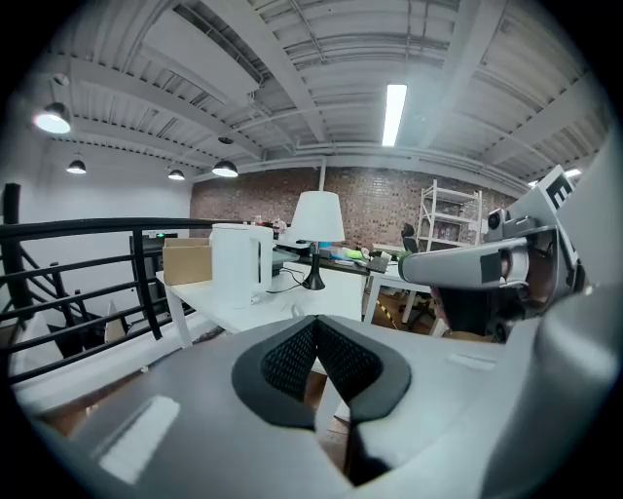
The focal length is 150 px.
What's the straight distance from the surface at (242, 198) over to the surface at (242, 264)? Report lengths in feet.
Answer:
13.9 ft.
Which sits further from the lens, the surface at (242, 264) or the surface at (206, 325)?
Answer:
The surface at (206, 325).
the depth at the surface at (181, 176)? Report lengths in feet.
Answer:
10.9 ft.
